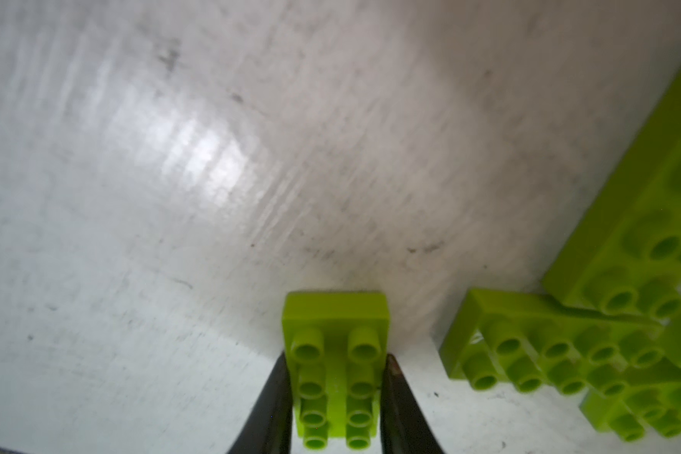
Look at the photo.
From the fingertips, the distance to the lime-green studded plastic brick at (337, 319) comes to 32 mm.
